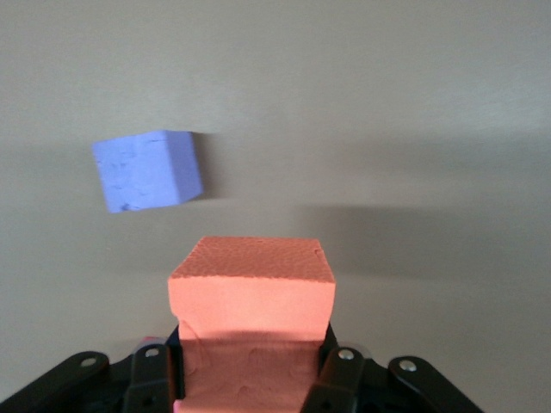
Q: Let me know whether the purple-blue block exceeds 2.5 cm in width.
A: Yes.
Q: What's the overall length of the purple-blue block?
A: I'd say 8.1 cm.
